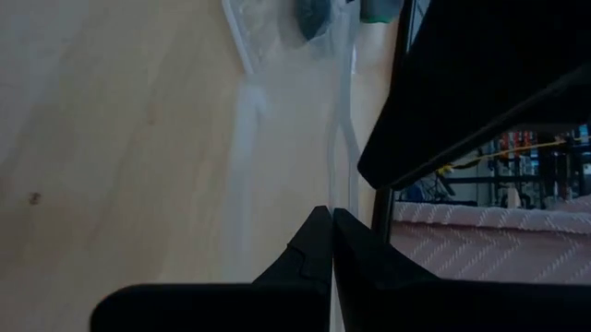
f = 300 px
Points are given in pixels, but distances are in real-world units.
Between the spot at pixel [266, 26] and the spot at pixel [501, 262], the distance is 33.4 inches.
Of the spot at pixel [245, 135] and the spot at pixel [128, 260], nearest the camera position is the spot at pixel [128, 260].
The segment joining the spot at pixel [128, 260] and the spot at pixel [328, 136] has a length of 8.6 inches.
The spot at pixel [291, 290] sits 1.4 inches from the camera.
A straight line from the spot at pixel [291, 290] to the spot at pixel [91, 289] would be 6.5 inches long.
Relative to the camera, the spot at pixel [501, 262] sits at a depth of 30.5 inches.
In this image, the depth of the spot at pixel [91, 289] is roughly 6.0 inches.
